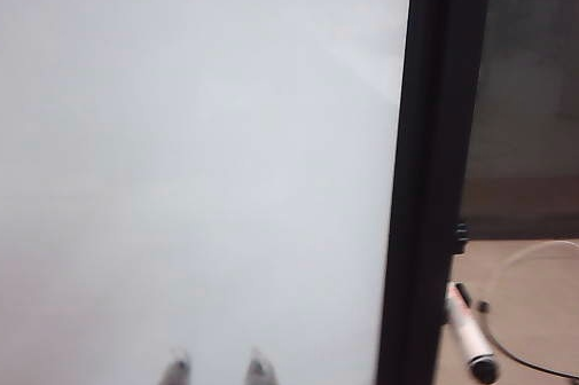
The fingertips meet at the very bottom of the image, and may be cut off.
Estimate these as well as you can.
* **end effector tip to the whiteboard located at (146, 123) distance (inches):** 8.8
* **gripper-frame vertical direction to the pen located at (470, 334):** down
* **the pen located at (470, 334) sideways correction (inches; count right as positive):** 5.0
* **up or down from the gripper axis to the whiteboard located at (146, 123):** down
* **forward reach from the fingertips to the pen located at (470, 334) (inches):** 6.0
